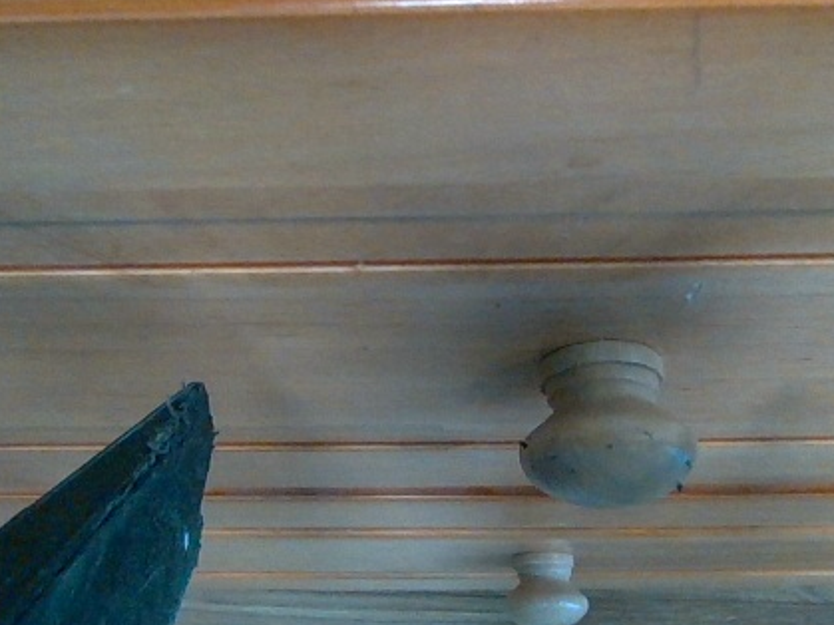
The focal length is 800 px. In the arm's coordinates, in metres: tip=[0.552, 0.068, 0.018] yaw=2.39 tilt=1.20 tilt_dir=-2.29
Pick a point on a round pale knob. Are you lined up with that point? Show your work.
Round pale knob: pixel (546, 604)
Spot straight below the gripper: (519, 404)
Offset right in the picture ≈ 0.008 m
Offset up in the picture ≈ 0.013 m (as if seen from straight overhead; perspective puts the point's pixel below the landing spot)
Picture right, in the arm's axes = (cos(yaw), sin(yaw)) = (cos(2.39), sin(2.39)) = (-0.731, 0.683)
Picture up, in the arm's axes = (-sin(yaw), cos(yaw)) = (-0.683, -0.731)
Move = offset right × picture right + offset up × picture up = 0.008 × (-0.731, 0.683) + 0.013 × (-0.683, -0.731) = (-0.015, -0.004) m
Target = tip + move = (0.552, 0.068) + (-0.015, -0.004) = (0.537, 0.064) m
Length of the move = √((-0.015)² + (-0.004)²) = 0.016 m
Lined up (within 0.02 m)? 0.016 < 0.02, so yes
